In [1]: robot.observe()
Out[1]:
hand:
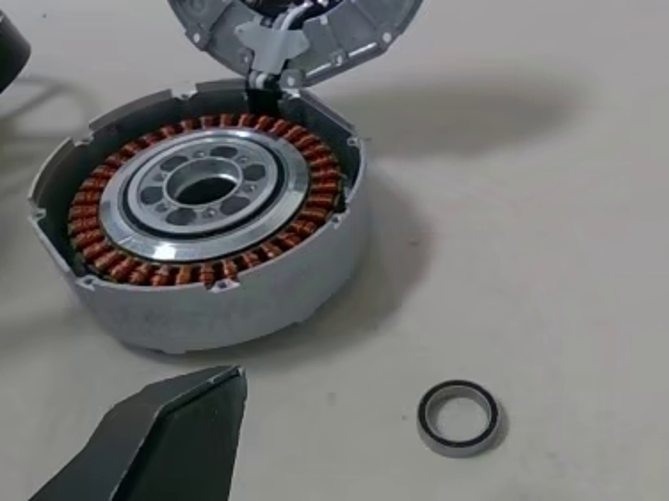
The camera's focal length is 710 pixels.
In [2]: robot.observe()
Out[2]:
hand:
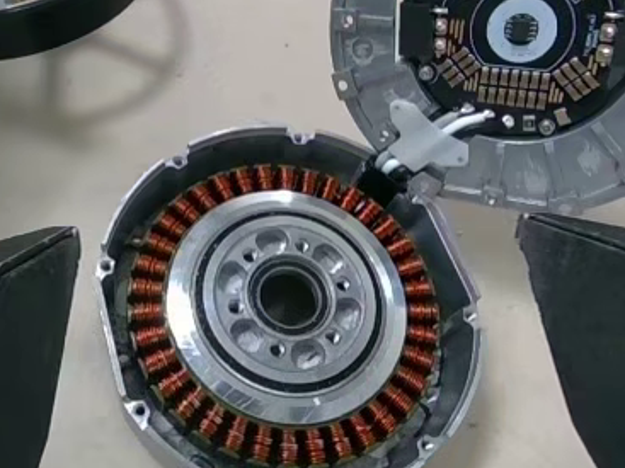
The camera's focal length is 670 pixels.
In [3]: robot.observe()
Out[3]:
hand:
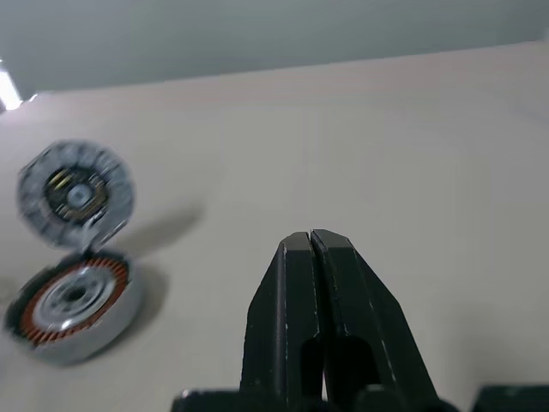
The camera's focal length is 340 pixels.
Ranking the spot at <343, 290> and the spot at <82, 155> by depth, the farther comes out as the spot at <82, 155>.
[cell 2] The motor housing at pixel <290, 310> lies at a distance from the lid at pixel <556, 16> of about 9.3 centimeters.
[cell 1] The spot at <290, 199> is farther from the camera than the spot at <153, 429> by 11.9 centimeters.
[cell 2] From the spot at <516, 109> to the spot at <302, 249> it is 6.3 centimeters.
